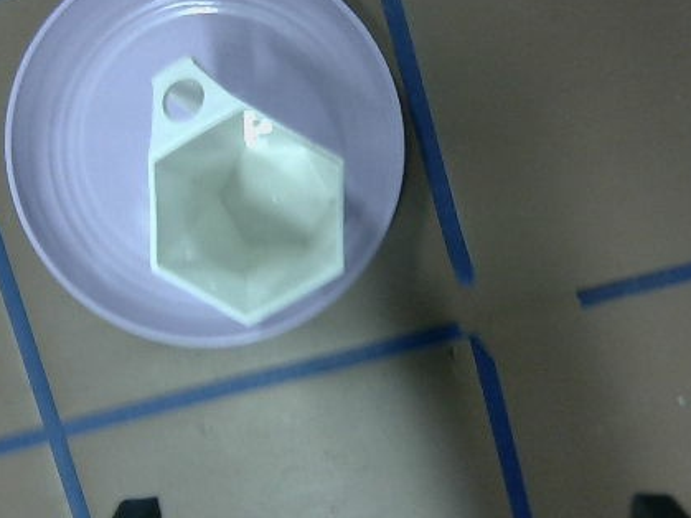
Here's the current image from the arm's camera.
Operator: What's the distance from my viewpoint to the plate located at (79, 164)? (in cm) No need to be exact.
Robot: 42
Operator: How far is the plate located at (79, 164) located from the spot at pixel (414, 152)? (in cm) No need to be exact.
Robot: 19
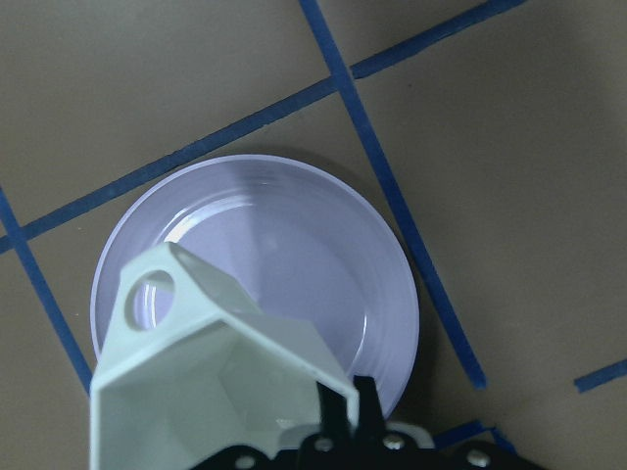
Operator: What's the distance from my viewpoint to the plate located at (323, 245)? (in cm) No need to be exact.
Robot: 29
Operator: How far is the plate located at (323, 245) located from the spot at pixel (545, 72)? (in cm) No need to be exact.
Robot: 17
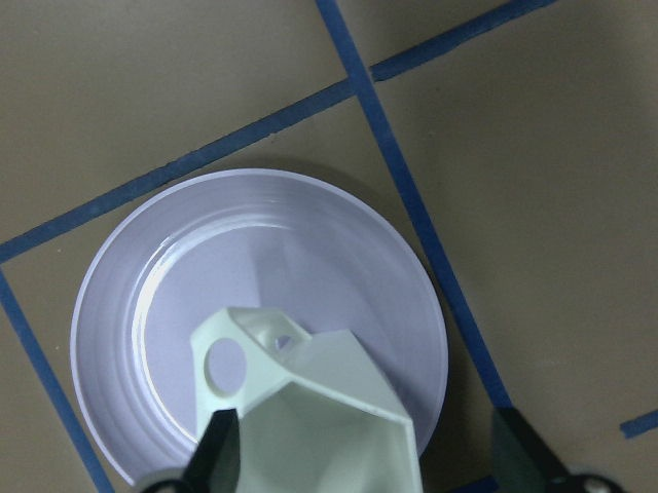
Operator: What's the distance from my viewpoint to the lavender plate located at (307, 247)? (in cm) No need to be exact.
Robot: 26
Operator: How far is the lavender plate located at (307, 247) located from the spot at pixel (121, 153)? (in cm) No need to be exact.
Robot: 12
